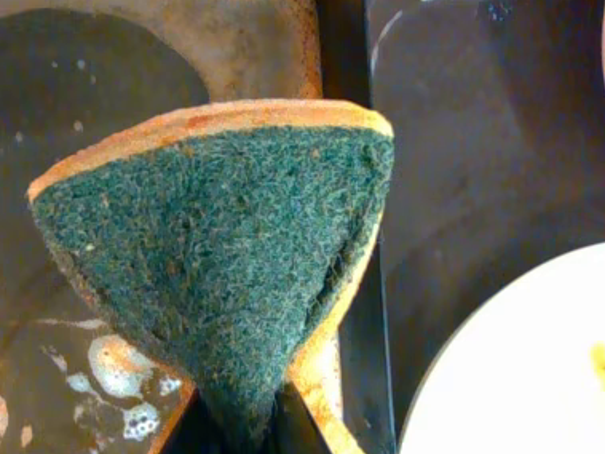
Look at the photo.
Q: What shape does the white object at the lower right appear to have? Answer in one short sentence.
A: It appears to be round.
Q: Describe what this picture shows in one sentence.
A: A gripper holds a pinched green and orange-yellow sponge above dark, stained surfaces with whitish foamy patches, and part of a white plate-like object is visible at the right.
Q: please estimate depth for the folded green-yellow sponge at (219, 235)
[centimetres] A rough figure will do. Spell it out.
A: eight centimetres
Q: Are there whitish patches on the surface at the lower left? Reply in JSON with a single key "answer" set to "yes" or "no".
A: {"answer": "yes"}
